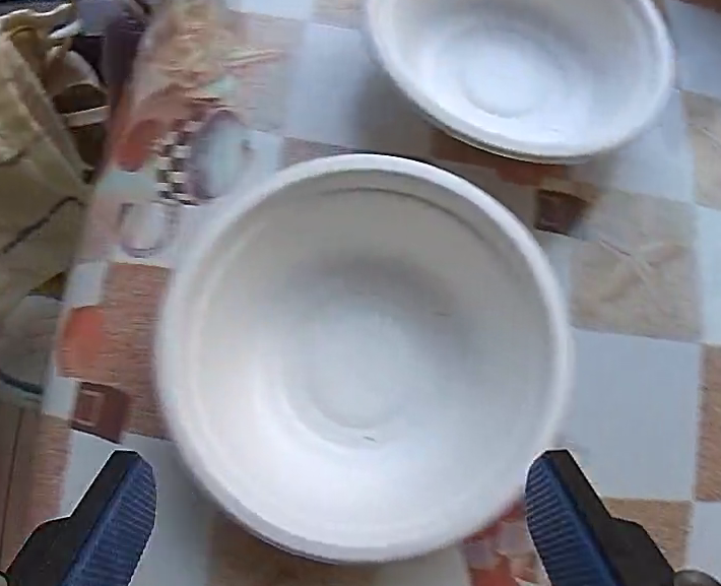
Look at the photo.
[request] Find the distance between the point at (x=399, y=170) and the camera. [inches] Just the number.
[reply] 8.2
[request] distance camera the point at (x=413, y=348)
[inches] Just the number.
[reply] 9.3
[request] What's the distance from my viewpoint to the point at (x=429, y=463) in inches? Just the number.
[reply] 8.6
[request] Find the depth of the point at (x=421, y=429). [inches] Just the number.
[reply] 8.9
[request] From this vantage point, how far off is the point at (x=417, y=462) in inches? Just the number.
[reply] 8.7
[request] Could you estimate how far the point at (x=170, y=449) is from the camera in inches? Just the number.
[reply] 8.6
